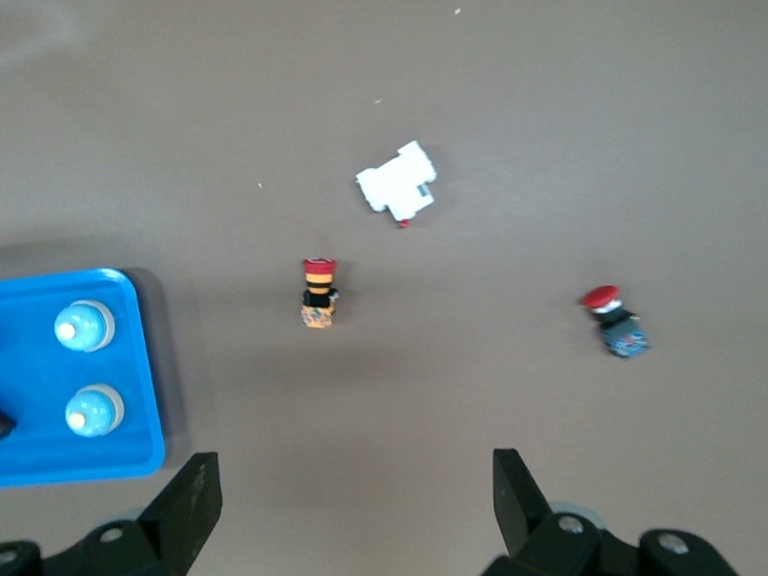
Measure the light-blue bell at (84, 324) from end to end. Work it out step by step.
Actual size ≈ 6.1 cm
Endpoints: (84, 300), (84, 351)
Apparent size = 351 - 300 = 51 px
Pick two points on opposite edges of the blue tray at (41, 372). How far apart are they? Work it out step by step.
Actual size ≈ 26.8 cm
Endpoints: (68, 272), (83, 479)
Apparent size = √((83 - 68)² + (479 - 272)²) = 208 px
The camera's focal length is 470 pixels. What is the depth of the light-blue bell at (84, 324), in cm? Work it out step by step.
Depth = focal length · actual size / apparent size = 470 · 6.1 / 51 = 56.2 cm
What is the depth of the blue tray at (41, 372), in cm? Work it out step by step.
Depth = focal length · actual size / apparent size = 470 · 26.8 / 208 = 60.6 cm
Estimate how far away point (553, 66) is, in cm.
50.3
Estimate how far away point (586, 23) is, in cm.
49.5
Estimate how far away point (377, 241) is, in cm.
54.4
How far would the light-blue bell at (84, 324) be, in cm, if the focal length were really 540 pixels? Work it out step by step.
Depth = focal length · actual size / apparent size = 540 · 6.1 / 51 = 64.6 cm
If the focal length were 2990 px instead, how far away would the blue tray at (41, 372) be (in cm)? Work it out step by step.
Depth = focal length · actual size / apparent size = 2990 · 26.8 / 208 = 385.2 cm
